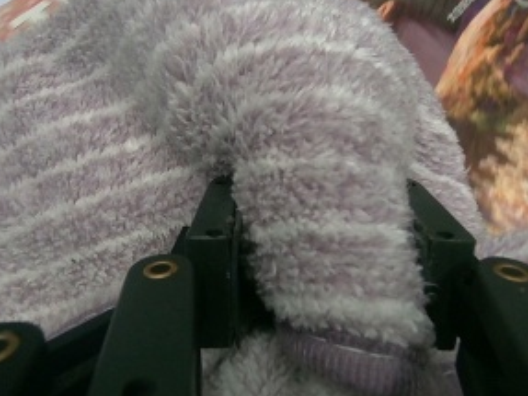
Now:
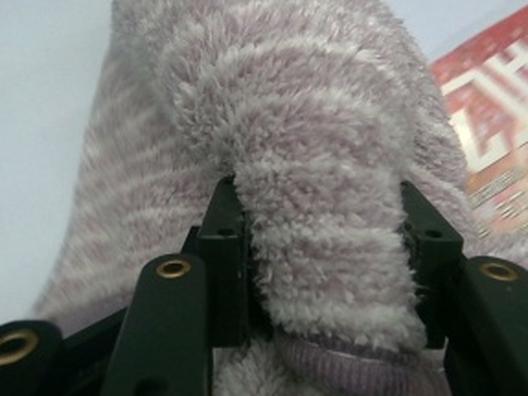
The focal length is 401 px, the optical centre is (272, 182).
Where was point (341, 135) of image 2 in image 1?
moved
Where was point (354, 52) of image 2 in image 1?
moved
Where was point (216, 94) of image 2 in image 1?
moved
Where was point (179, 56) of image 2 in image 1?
moved
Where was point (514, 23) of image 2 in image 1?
out of view
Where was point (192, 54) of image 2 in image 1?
moved
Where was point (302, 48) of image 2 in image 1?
moved
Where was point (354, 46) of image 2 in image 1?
moved
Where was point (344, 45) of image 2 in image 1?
moved
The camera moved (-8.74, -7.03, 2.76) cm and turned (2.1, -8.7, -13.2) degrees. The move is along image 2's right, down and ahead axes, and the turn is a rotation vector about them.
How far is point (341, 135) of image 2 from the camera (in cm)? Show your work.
Same point in image 1: it moved, so can't triangulate
Estimated depth ≈ 7.3 cm
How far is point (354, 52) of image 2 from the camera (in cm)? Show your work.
Same point in image 1: it moved, so can't triangulate
Estimated depth ≈ 8.2 cm
